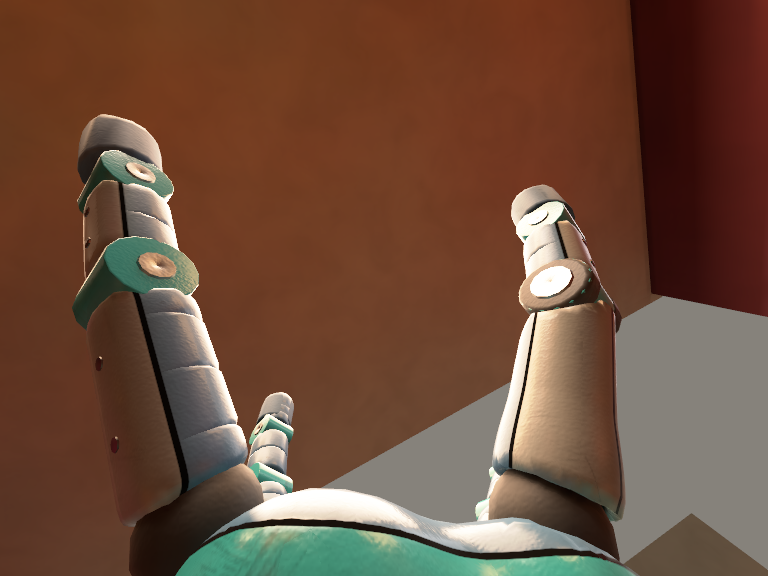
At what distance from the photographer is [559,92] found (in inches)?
79.39

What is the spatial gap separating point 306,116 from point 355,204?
54.7 cm

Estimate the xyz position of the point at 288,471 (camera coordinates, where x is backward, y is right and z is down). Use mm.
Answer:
(-2079, -693, 1331)

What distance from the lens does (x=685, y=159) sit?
209.1 centimetres

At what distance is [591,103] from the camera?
2.105 meters

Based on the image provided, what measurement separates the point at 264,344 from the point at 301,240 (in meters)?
0.707

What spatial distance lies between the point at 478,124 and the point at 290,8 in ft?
4.093

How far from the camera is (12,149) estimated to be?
52.38 inches

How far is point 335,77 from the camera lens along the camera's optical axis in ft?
5.325

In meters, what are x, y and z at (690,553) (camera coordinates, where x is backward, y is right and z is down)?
(-3.675, 3.930, 3.405)

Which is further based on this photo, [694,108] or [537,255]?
[694,108]

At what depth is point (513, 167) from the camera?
204.5 centimetres

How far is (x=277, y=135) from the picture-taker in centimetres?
160.7

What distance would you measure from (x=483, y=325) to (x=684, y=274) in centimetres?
178.2

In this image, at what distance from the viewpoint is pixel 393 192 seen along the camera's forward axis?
185.1cm

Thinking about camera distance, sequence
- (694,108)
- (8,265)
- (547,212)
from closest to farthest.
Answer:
(547,212) < (8,265) < (694,108)

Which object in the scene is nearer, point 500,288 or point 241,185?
point 241,185

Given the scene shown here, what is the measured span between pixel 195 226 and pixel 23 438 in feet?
4.960

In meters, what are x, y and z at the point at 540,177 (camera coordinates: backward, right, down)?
(-2.122, 1.159, -0.818)

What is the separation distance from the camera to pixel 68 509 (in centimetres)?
173.1

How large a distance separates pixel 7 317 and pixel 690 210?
14.365 ft

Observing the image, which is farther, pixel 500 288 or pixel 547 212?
pixel 500 288

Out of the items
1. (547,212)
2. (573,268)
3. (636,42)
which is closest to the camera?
(573,268)
